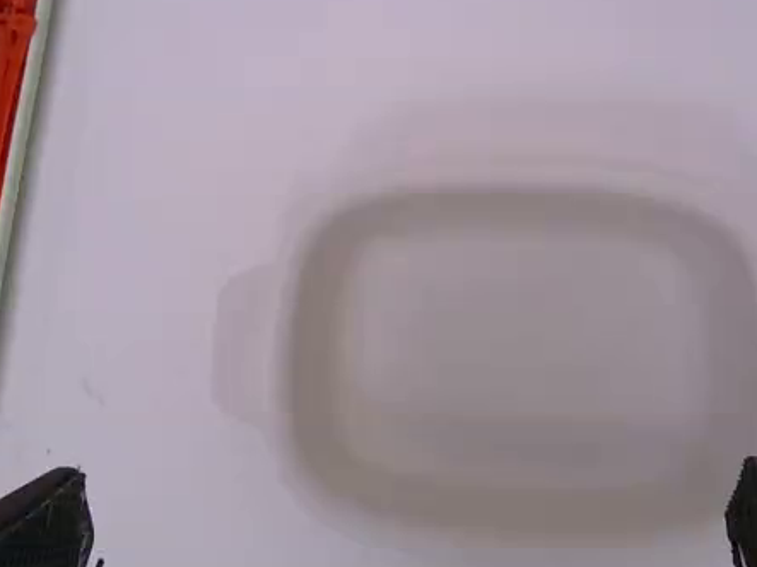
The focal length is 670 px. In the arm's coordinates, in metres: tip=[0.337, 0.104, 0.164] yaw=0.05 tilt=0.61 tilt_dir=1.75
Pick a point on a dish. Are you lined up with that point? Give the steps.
Dish: pixel (400, 487)
Where the gripper would land if lowered vertically: (457, 403)
Offset right in the picture ~ -0.025 m
Offset up in the picture ~ -0.036 m
Picture right, in the arm's axes = (cos(yaw), sin(yaw)) = (cos(0.05), sin(0.05)) = (0.999, 0.050)
Picture up, in the arm's axes = (-sin(yaw), cos(yaw)) = (-0.050, 0.999)
Move = offset right * picture right + offset up * picture up = -0.025 * (0.999, 0.050) + (-0.036) * (-0.050, 0.999) = (-0.023, -0.037) m
Target = tip + move = (0.337, 0.104) + (-0.023, -0.037) = (0.314, 0.067) m
Distance to move = sqrt((-0.023)**2 + (-0.037)**2) = 0.044 m
Lined up (within 0.02 m)? 0.044 >= 0.02, so no
